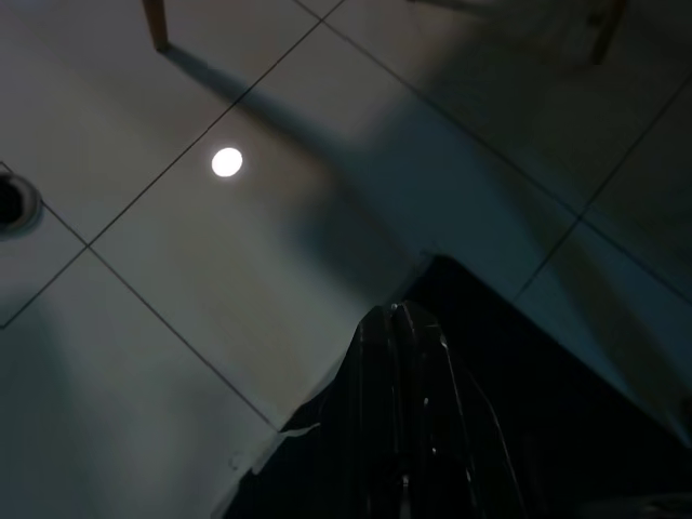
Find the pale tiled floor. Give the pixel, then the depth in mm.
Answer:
(163,323), 629 mm

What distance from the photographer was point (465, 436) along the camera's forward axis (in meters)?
0.068

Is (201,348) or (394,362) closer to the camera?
(394,362)

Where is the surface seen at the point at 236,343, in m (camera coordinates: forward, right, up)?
(0.624, -0.168, -0.130)

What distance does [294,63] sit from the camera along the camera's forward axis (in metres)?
0.769

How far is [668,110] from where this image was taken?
82.4 cm

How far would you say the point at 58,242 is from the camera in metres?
0.649

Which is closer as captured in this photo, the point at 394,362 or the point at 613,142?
the point at 394,362

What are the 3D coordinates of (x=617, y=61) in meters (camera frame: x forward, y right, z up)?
(0.837, 0.515, 0.373)

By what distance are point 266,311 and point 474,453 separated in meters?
0.591

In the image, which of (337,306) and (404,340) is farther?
(337,306)

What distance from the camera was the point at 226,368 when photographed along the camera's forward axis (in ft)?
2.024

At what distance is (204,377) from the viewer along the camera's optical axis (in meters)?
0.615

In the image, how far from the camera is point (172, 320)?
0.628 m

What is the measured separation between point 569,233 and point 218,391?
0.621 metres

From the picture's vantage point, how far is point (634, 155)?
0.802 m

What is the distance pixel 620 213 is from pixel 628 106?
0.719 ft

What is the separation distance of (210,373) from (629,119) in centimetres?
86.6
